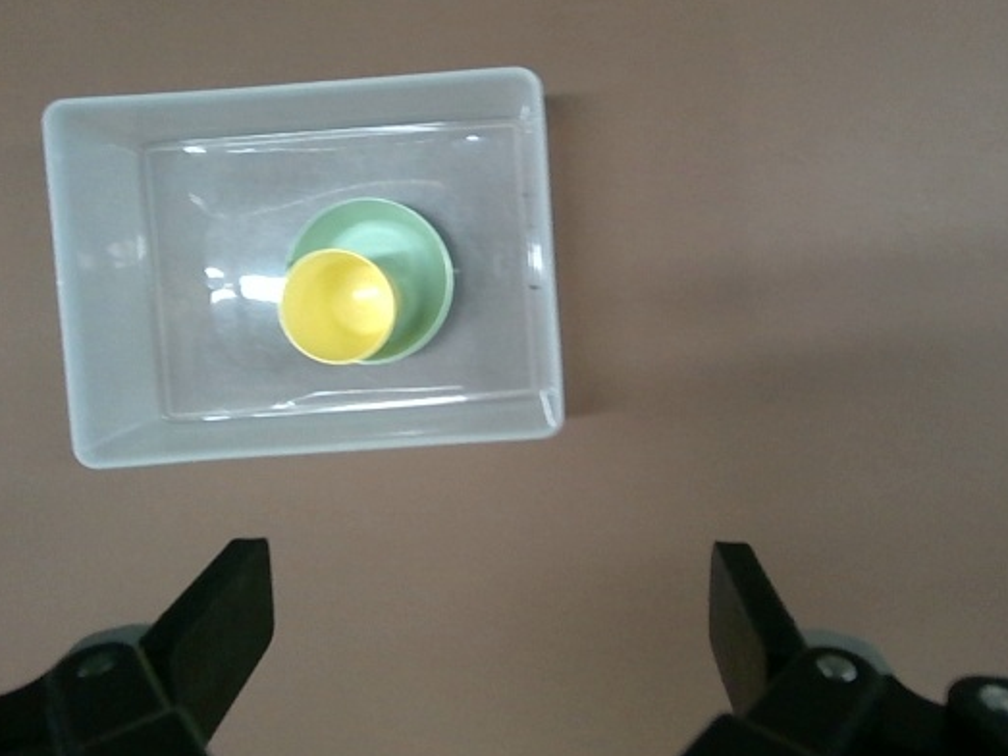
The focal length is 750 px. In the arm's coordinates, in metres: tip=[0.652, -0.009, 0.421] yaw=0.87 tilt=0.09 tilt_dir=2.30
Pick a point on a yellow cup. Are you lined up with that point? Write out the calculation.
Yellow cup: at (336, 307)
Going straight down, the gripper lands at: (519, 386)
Gap right in the picture ≈ -0.124 m
Gap up in the picture ≈ 0.065 m
Picture right, in the arm's axes = (cos(yaw), sin(yaw)) = (cos(0.87), sin(0.87)) = (0.645, 0.764)
Picture up, in the arm's axes = (-sin(yaw), cos(yaw)) = (-0.764, 0.645)
Move = gap right × picture right + gap up × picture up = -0.124 × (0.645, 0.764) + 0.065 × (-0.764, 0.645) = (-0.130, -0.053) m
New position = tip + move = (0.652, -0.009) + (-0.130, -0.053) = (0.522, -0.062) m
Distance to move = √((-0.130)² + (-0.053)²) = 0.140 m
Lined up (within 0.02 m)? 0.140 ≥ 0.02, so no
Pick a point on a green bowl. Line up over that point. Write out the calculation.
Green bowl: at (384, 230)
Going straight down, the gripper lands at: (519, 386)
Gap right in the picture ≈ -0.102 m
Gap up in the picture ≈ 0.124 m
Picture right, in the arm's axes = (cos(yaw), sin(yaw)) = (cos(0.87), sin(0.87)) = (0.645, 0.764)
Picture up, in the arm's axes = (-sin(yaw), cos(yaw)) = (-0.764, 0.645)
Move = gap right × picture right + gap up × picture up = -0.102 × (0.645, 0.764) + 0.124 × (-0.764, 0.645) = (-0.161, 0.002) m
New position = tip + move = (0.652, -0.009) + (-0.161, 0.002) = (0.491, -0.007) m
Distance to move = √((-0.161)² + 0.002²) = 0.161 m
Lined up to begin with (within 0.02 m)? 0.161 ≥ 0.02, so no
